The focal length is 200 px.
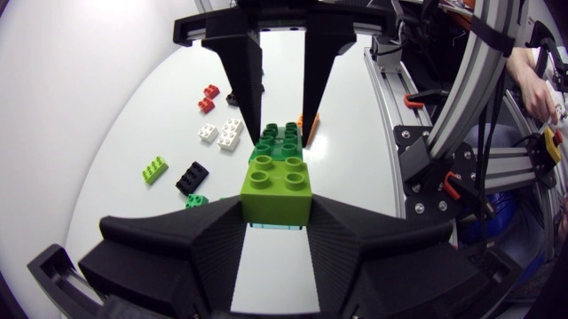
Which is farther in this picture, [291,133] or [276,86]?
[276,86]

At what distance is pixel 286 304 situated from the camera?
0.685 ft

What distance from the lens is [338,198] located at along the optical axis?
283 mm

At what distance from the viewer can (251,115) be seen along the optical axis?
13.1 centimetres

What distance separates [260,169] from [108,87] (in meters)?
0.84

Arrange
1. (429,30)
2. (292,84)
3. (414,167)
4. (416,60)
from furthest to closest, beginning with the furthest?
(416,60) → (429,30) → (292,84) → (414,167)

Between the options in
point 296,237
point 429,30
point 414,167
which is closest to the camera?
point 414,167

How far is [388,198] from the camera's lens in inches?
10.34

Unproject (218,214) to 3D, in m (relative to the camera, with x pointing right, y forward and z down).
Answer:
(-0.019, 0.064, 0.024)

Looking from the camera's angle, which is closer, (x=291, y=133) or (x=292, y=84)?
(x=291, y=133)

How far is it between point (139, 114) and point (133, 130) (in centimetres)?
7.2

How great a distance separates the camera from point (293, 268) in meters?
0.24

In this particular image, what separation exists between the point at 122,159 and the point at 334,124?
22.22 inches

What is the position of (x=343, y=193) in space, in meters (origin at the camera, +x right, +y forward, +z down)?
(0.103, 0.287, 0.074)

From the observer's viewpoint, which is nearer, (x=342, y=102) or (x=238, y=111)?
(x=342, y=102)

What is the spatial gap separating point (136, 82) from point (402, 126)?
97.6 cm

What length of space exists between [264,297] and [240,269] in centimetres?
5.5

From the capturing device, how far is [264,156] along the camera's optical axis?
0.11 m

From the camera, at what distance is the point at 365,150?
1.046 feet

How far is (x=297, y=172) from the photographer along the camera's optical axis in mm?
101

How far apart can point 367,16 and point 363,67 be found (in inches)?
15.38

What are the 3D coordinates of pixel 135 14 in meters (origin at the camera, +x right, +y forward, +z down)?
(-0.647, 0.618, -0.603)

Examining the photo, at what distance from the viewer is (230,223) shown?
7.3 cm
